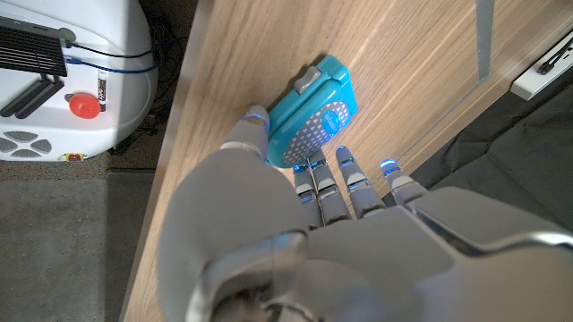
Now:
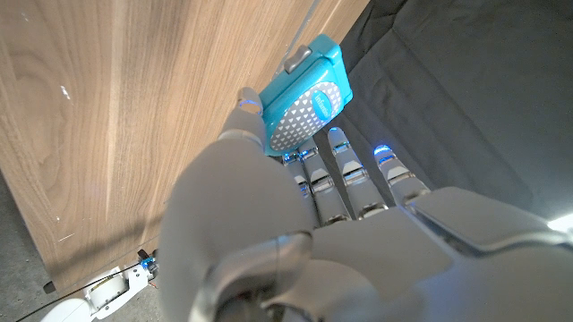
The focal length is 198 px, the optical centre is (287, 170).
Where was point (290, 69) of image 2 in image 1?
moved
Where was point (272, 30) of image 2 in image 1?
[370, 170]
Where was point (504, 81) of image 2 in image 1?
out of view
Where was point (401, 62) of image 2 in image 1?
[501, 189]
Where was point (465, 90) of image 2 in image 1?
out of view
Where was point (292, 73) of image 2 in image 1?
moved
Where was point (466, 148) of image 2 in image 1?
out of view
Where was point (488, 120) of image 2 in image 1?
out of view
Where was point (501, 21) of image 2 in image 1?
out of view
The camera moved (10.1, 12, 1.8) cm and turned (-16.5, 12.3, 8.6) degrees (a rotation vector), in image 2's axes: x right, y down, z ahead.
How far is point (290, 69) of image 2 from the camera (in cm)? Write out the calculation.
In image 1: it moved, so can't triangulate
Estimated depth ~ 12.3 cm
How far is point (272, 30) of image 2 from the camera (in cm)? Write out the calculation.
In image 1: (370, 170)
Lens distortion: small, but non-square pixels can throw off triangulation
Estimated depth ~ 39.9 cm
